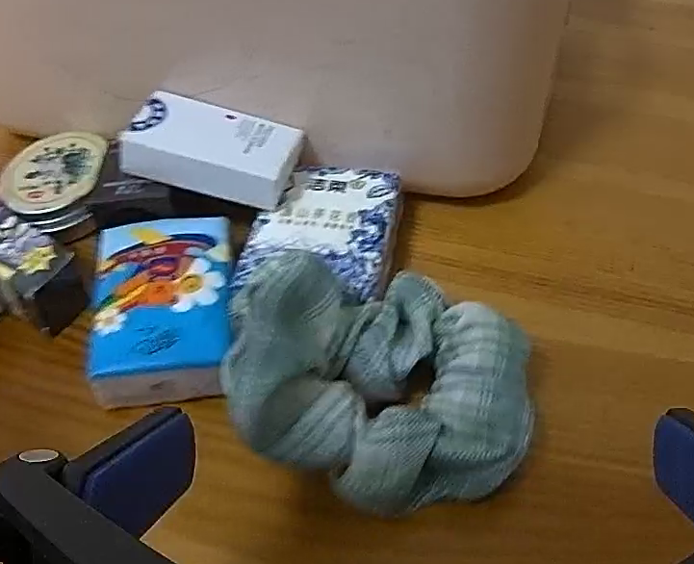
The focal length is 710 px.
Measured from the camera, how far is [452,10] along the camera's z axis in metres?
0.208

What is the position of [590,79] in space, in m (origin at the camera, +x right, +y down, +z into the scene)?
(0.123, -0.104, 0.344)

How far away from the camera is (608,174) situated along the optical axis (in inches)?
11.39

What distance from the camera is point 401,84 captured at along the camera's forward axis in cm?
23.4

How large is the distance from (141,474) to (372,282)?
12.9cm

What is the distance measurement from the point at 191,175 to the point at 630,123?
0.667 ft

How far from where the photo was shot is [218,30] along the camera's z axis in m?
0.234

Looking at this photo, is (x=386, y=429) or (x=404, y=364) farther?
(x=404, y=364)

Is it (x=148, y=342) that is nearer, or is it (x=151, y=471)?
(x=151, y=471)

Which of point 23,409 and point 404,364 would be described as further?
point 23,409

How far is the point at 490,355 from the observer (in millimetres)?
198

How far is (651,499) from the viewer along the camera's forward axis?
0.190m

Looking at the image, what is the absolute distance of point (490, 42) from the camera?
0.217m

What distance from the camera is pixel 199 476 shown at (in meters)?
0.208

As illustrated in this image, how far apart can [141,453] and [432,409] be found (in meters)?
0.100

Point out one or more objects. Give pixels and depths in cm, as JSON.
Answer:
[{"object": "green scrunchie", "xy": [386, 383], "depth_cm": 20.6}, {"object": "blue tissue pack", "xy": [160, 308], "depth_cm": 22.4}, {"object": "blue-white pack", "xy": [329, 227], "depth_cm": 24.4}, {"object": "white box", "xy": [214, 150], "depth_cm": 24.6}]

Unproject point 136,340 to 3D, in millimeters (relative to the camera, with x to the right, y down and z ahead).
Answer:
(-66, 18, 217)

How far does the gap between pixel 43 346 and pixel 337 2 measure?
15.7 cm
